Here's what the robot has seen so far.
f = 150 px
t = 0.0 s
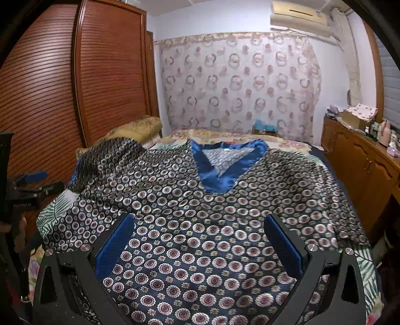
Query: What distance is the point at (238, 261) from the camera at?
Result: Approx. 0.177m
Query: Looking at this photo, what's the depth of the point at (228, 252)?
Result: Approx. 0.192m
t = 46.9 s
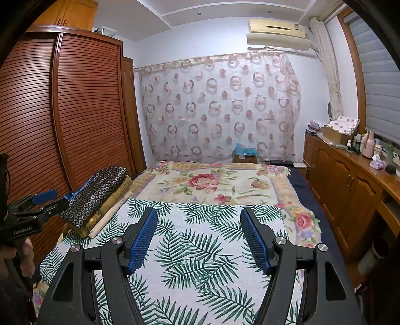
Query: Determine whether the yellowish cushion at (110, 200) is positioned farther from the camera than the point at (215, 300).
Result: Yes
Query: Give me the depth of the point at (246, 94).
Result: Approx. 1.896m
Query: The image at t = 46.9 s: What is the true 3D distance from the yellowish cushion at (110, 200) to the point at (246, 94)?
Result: Approx. 2.060m
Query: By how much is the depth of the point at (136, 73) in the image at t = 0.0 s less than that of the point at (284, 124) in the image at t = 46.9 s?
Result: 0.777m
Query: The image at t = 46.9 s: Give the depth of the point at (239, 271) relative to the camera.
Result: Approx. 0.277m
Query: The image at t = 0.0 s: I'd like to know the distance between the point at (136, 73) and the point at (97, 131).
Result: Approx. 0.650m
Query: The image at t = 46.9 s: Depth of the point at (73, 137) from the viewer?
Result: Approx. 0.752m
